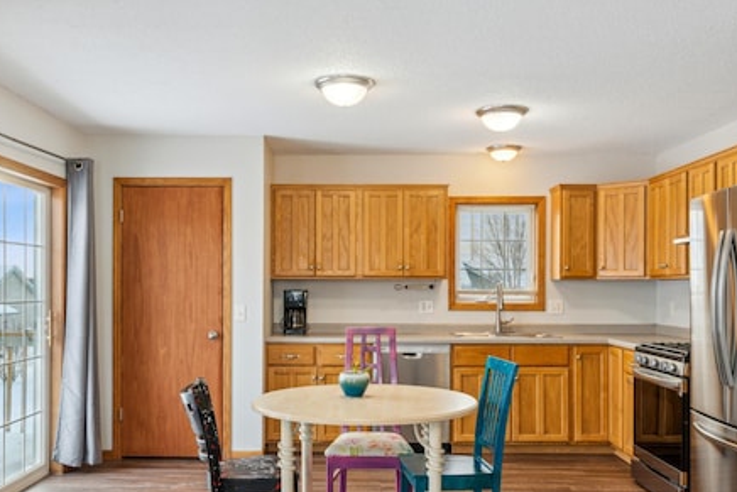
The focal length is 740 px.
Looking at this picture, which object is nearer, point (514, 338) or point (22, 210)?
point (22, 210)

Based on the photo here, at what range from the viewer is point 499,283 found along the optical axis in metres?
6.35

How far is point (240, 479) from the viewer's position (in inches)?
127

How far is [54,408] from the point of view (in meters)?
5.01

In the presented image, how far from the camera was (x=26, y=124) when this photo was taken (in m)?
4.48

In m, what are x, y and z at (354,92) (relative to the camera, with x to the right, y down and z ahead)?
(-0.08, -0.81, 3.95)

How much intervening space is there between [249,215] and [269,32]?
7.66ft

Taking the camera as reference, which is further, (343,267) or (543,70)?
(343,267)

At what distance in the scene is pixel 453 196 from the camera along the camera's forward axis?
6313 millimetres

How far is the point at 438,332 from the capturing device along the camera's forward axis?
6043 mm

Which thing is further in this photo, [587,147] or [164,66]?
[587,147]

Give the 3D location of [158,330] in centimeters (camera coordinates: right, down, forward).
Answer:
(-156, 63, 544)

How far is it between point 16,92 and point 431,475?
3.19 m

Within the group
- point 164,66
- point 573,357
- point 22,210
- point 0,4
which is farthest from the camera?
point 573,357

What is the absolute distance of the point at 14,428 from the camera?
14.8ft

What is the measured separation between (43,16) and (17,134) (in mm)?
1501

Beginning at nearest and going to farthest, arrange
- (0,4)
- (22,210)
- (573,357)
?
(0,4) → (22,210) → (573,357)

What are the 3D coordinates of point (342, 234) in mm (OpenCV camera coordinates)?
(-213, -94, 5971)

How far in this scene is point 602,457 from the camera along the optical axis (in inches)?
220

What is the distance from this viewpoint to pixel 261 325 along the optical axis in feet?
17.8

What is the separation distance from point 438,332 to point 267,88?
269cm

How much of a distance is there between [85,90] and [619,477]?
4212 mm

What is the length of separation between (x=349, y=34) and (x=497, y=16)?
656mm
